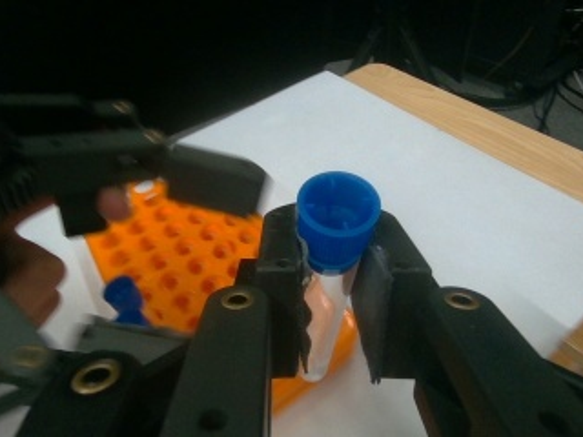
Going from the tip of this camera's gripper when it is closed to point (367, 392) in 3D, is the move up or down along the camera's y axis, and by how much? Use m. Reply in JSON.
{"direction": "down", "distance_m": 0.107}

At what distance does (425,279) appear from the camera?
73 millimetres

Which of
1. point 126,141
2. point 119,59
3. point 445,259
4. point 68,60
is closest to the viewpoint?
point 126,141

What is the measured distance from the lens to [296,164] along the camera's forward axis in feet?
1.406

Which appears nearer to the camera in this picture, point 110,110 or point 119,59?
point 110,110

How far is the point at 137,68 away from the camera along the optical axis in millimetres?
919

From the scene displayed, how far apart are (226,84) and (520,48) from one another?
0.982 meters

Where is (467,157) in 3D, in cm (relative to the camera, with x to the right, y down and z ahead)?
(18.1, -6.3, 40.8)

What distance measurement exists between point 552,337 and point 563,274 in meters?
0.060

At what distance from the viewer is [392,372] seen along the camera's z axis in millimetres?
82

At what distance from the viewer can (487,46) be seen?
1342mm

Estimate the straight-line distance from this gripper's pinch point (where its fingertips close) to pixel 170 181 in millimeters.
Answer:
69

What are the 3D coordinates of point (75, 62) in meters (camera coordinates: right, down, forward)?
(-0.455, -0.328, 0.822)

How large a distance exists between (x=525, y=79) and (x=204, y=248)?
153.6cm

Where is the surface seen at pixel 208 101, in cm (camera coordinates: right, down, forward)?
(-23.0, -32.6, 109.2)

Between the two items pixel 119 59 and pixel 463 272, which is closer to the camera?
pixel 463 272

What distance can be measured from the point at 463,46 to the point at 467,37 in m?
0.038

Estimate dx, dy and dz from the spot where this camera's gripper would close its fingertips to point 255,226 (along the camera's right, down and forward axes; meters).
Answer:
(-0.035, -0.002, 0.193)

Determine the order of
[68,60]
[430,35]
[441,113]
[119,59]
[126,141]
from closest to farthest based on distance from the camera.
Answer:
1. [126,141]
2. [441,113]
3. [68,60]
4. [119,59]
5. [430,35]

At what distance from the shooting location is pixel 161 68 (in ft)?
3.151

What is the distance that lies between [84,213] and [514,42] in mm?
1528

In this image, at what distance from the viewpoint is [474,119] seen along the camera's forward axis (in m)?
0.484

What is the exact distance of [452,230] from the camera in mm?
346

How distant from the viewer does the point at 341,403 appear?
25.9 cm

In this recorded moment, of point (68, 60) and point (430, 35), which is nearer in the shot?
point (68, 60)

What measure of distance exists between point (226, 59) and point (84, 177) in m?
1.046

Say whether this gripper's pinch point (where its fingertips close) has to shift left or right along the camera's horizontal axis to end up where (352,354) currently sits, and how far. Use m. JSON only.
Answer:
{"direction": "right", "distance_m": 0.035}
